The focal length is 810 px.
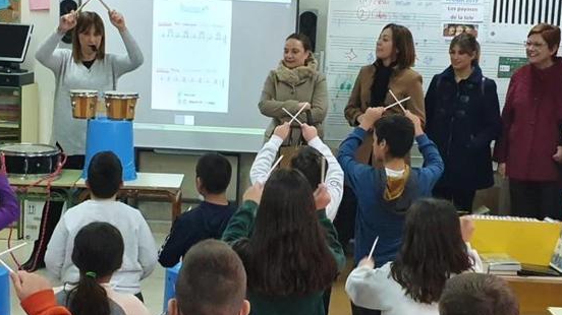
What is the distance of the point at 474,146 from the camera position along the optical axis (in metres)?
4.70

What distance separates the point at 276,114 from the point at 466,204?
49.7 inches

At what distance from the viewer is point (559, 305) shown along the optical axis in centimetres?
358

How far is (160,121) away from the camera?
599 centimetres

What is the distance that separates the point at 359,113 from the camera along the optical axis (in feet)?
15.9

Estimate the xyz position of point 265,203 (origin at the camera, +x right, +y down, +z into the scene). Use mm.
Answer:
(-45, 131, 2294)

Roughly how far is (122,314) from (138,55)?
2.79 m

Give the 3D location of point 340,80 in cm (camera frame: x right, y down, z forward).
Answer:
(42, -54, 569)

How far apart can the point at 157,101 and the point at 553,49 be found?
280 cm

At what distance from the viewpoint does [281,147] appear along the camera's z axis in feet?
15.7

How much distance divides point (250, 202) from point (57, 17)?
3943 millimetres

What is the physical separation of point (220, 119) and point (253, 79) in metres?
0.38

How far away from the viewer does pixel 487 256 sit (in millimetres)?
3481

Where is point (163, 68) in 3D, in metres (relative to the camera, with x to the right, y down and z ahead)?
(-0.86, -0.65, 5.95)

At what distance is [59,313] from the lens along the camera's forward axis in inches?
67.3

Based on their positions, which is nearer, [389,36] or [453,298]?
[453,298]

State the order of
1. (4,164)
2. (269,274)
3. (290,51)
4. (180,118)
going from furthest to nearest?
(180,118)
(290,51)
(4,164)
(269,274)

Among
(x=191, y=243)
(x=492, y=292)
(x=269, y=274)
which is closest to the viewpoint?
(x=492, y=292)

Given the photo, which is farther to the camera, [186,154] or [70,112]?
[186,154]

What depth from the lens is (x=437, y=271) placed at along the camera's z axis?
2.31m

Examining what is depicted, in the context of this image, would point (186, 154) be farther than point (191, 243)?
Yes

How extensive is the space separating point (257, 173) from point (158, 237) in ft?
8.89

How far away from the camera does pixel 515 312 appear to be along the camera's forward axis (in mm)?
1653
